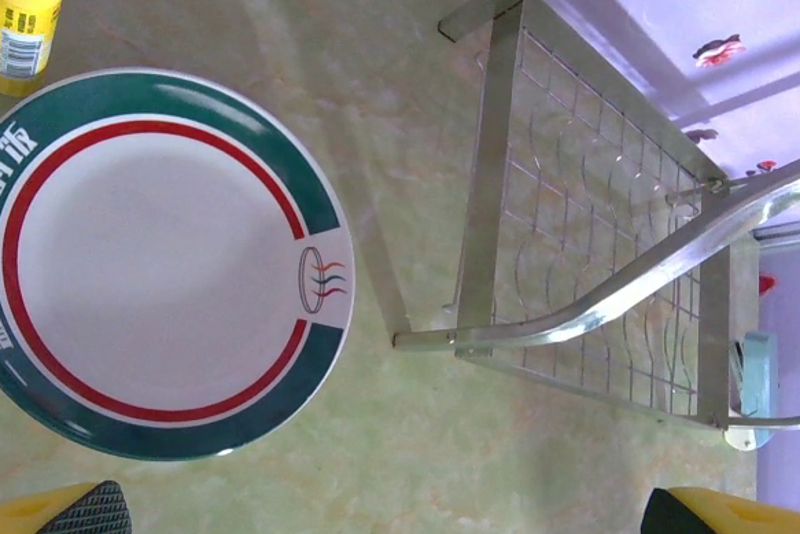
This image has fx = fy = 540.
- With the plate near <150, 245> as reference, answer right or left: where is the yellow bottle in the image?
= left
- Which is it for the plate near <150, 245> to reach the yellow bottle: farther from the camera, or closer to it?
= closer
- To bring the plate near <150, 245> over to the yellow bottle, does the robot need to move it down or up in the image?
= up
